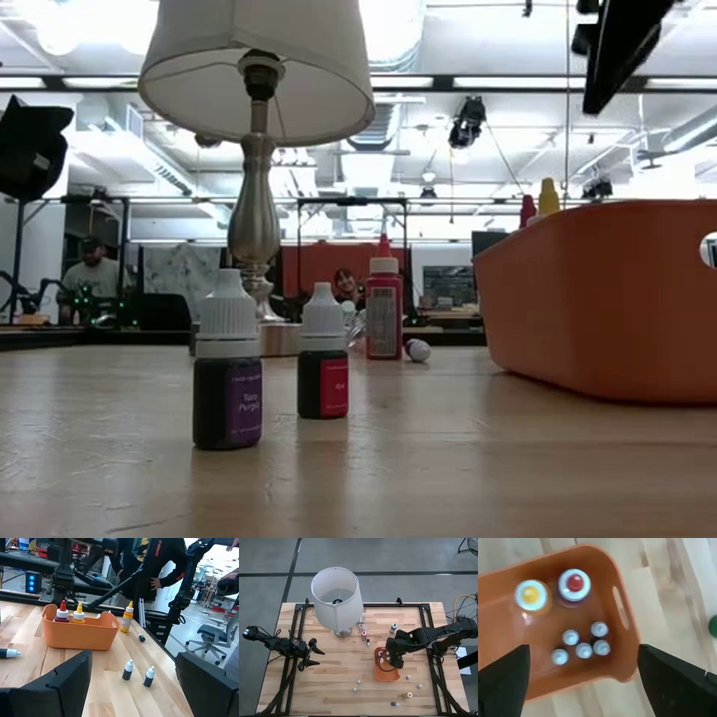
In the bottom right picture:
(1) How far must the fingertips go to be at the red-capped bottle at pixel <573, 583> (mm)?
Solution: 98 mm.
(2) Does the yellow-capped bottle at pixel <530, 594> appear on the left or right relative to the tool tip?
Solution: Left.
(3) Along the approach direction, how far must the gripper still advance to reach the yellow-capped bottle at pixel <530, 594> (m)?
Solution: 0.091 m.
